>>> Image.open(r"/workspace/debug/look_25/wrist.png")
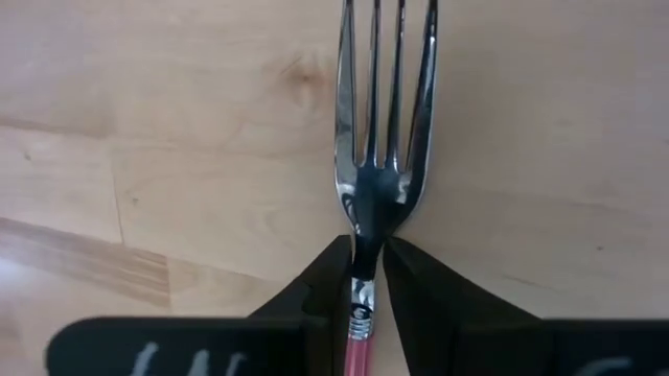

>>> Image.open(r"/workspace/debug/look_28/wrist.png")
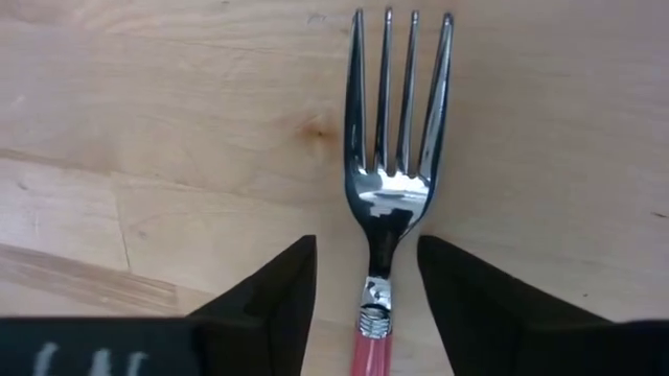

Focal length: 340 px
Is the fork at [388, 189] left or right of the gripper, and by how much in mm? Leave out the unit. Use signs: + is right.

+4

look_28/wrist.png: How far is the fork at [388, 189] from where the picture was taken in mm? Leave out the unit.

94

